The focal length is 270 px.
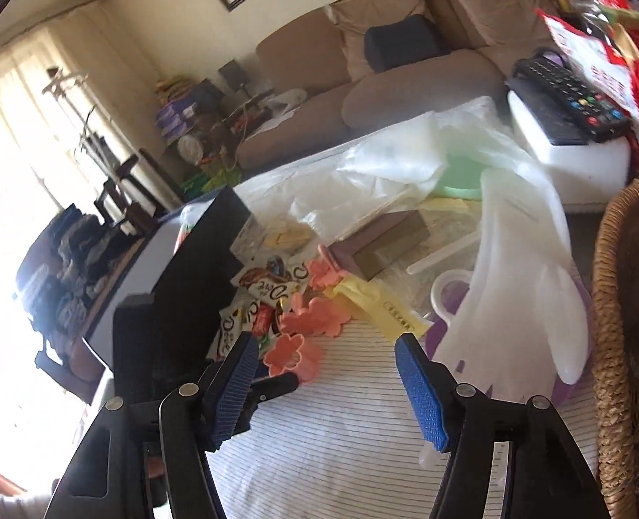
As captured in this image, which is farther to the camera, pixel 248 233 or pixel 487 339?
pixel 248 233

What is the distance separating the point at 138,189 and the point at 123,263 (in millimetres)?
765

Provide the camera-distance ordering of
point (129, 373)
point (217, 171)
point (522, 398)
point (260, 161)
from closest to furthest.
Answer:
1. point (522, 398)
2. point (129, 373)
3. point (260, 161)
4. point (217, 171)

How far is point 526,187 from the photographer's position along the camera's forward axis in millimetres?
178

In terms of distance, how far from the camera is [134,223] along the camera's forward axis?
39.77 inches

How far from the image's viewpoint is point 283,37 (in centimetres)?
118.1

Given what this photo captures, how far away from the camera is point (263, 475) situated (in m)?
0.186

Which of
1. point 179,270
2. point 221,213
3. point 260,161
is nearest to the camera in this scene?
point 179,270

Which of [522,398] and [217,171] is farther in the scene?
[217,171]

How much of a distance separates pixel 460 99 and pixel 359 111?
37.1cm

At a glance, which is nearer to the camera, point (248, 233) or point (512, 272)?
point (512, 272)

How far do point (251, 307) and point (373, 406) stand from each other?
8.07 inches

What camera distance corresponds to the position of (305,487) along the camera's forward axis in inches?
6.47

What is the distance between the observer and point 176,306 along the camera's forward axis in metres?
0.304

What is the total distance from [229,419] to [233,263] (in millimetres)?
339

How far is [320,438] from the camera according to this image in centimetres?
19.2

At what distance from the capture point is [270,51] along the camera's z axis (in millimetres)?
1278

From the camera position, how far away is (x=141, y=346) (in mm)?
134

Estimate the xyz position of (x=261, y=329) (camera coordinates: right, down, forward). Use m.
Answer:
(-0.066, 0.080, 0.301)

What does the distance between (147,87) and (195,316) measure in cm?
213.0

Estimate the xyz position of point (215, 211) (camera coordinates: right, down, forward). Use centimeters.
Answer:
(-15.1, -7.0, 37.6)

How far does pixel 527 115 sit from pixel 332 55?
130.1 cm

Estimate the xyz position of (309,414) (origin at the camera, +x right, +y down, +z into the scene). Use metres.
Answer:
(-0.010, 0.135, 0.213)
